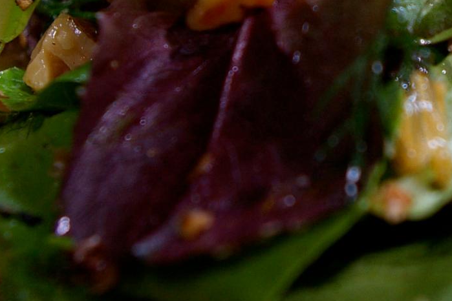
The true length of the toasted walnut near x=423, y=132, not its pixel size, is 1.7 centimeters.
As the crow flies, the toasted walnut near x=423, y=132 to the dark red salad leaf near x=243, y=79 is 2.8 centimeters.
